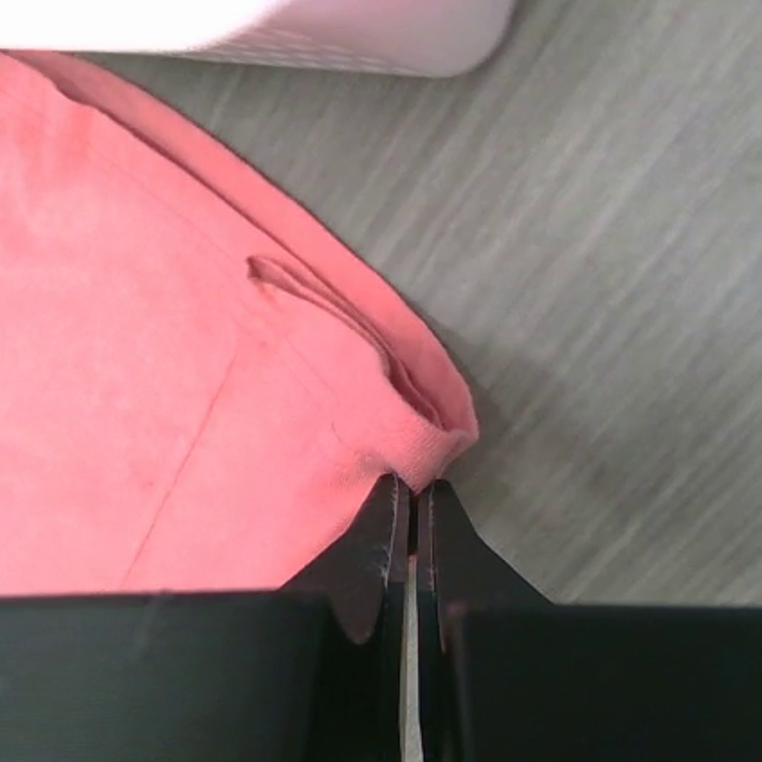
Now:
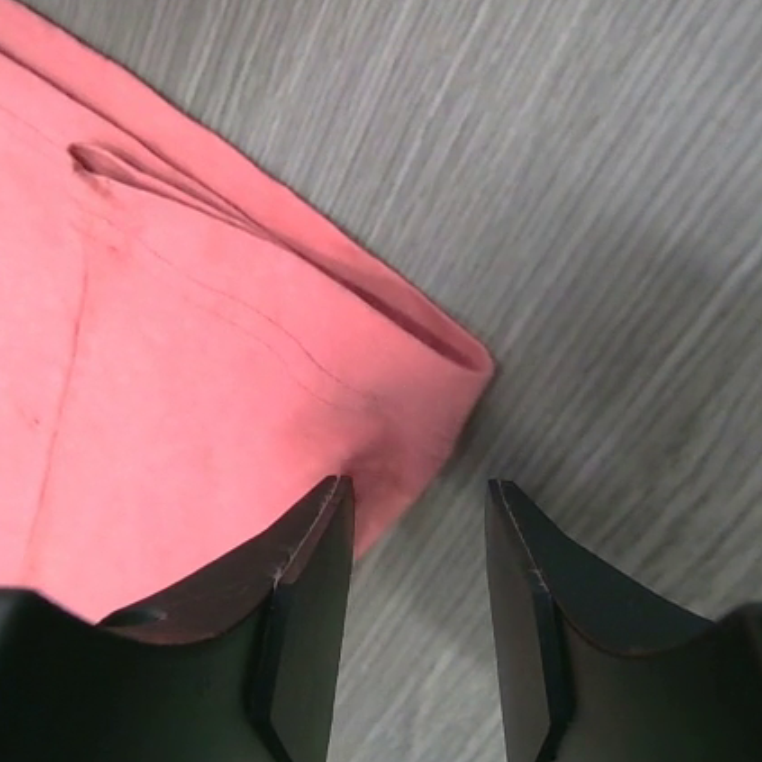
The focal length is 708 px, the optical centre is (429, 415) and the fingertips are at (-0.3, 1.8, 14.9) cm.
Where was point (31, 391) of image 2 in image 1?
[151, 453]
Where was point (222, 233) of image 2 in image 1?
[353, 341]
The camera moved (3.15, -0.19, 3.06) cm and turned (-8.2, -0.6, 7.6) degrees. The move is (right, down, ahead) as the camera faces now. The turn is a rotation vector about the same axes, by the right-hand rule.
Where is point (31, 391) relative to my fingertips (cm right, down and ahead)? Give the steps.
In image 1: (151, 453)
Lens distortion: small
With the camera's turn undone = (151, 453) rotated by (8.2, 0.6, -7.6) degrees = (161, 388)
Parallax in x = 161 − 31 = 130 px
Pixels from centre = 161 − 429 = -268 px
Depth = (focal length × move right − pixels from centre × move ahead) / parallax = (708 × 3.15 − (-268) × 3.06) / 130 = (2230.2 − (-820.08)) / 130 = 3050.28 / 130 = 23.5 cm
Right of the camera ≈ -13.4 cm
Down from the camera ≈ -0.8 cm
From the fingertips = (right, down, depth) − fingertips = (-13.4, -0.8, 23.5) − (-0.3, 1.8, 14.9) = (-13.1, -2.6, 8.6) cm
Between the fingers? no
